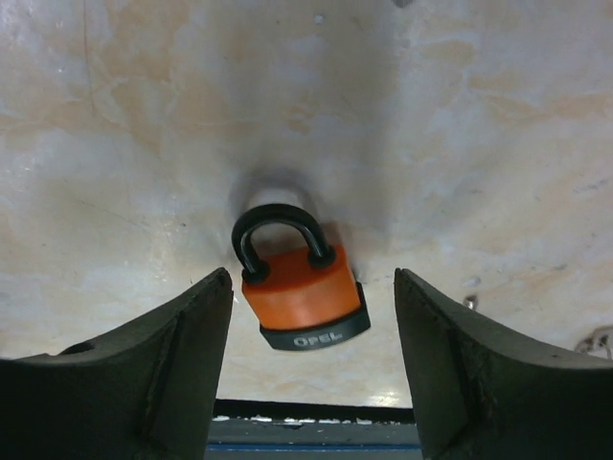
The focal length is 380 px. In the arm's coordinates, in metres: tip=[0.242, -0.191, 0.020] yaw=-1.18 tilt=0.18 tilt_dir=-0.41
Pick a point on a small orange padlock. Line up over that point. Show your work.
Small orange padlock: pixel (303, 292)
Where the gripper would land: (313, 278)
Offset right in the picture ≈ -0.006 m
Offset up in the picture ≈ 0.005 m (as if seen from straight overhead; perspective puts the point's pixel below the landing spot)
Picture right, in the arm's axes = (cos(yaw), sin(yaw)) = (cos(-1.18), sin(-1.18)) = (0.381, -0.925)
Picture up, in the arm's axes = (-sin(yaw), cos(yaw)) = (0.925, 0.381)
Move = offset right * picture right + offset up * picture up = -0.006 * (0.381, -0.925) + 0.005 * (0.925, 0.381) = (0.002, 0.007) m
New position = tip + move = (0.242, -0.191) + (0.002, 0.007) = (0.244, -0.184) m
Length of the move = sqrt(0.002^2 + 0.007^2) = 0.007 m
Already lined up (within 0.02 m)? 0.007 < 0.02, so yes
